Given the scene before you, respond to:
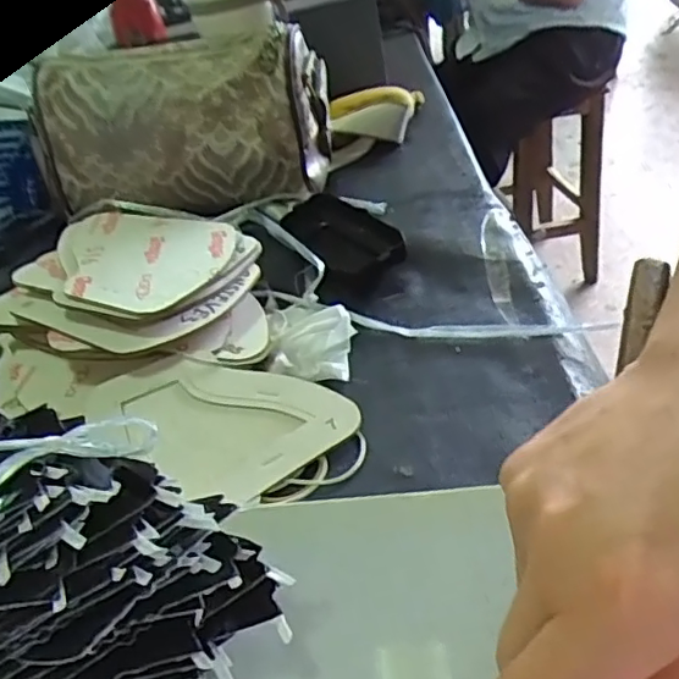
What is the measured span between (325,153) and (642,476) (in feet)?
1.67

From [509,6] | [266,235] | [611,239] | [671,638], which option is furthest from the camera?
[611,239]

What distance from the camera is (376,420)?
388mm

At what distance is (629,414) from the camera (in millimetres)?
199

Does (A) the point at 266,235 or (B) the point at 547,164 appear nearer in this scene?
(A) the point at 266,235

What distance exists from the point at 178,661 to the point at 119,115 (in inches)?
18.80

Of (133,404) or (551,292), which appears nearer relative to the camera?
(133,404)

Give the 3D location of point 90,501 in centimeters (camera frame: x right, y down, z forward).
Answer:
(-8.3, 5.4, 23.7)

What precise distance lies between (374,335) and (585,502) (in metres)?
0.29

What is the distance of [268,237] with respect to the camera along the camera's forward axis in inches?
21.82

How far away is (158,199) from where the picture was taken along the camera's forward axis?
60.2cm

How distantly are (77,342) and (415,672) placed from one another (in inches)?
10.92

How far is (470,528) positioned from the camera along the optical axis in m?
0.30

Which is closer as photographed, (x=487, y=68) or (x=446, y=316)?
(x=446, y=316)

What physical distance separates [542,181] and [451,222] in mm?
1692

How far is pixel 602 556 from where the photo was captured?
165 mm

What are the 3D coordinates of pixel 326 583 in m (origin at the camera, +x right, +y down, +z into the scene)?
(-0.005, 0.097, 0.283)

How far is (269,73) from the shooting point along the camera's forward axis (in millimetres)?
567

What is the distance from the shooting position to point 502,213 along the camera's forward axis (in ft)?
1.85

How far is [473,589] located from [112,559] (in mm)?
136

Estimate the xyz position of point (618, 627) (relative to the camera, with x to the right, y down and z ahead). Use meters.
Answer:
(0.063, 0.065, 0.160)

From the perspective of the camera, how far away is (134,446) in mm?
256

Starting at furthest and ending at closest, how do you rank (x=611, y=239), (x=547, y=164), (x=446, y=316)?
1. (x=547, y=164)
2. (x=611, y=239)
3. (x=446, y=316)
